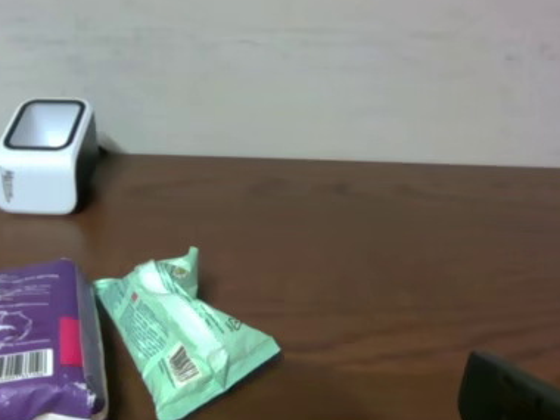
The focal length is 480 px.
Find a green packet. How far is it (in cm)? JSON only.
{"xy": [195, 350], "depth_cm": 28.5}
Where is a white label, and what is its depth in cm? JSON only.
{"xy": [28, 364], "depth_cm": 24.4}
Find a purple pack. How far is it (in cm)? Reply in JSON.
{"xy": [5, 322], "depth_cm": 26.7}
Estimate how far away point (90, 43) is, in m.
0.554
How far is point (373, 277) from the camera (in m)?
0.395
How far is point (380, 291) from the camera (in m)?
0.380
